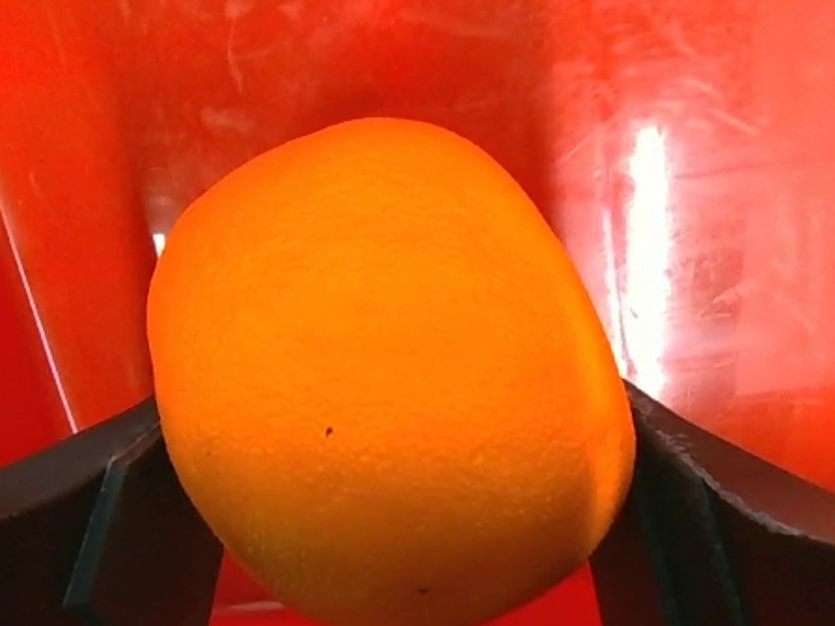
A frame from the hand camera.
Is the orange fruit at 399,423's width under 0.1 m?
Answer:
yes
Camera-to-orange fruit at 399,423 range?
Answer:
0.089 m
